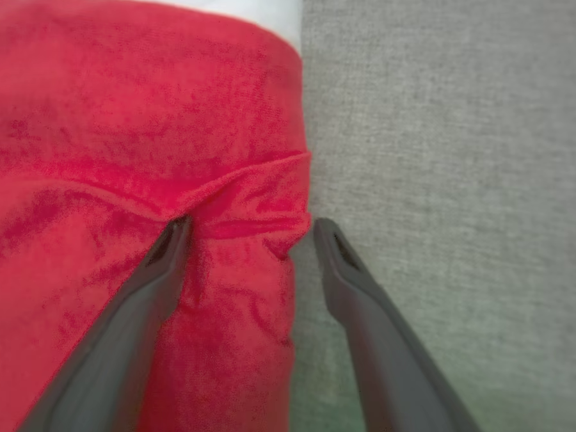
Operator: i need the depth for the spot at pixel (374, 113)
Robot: ~4.3 in.
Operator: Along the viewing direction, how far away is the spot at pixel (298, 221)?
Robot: ~4.0 in.
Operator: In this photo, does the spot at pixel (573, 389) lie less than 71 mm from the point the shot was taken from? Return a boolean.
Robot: False
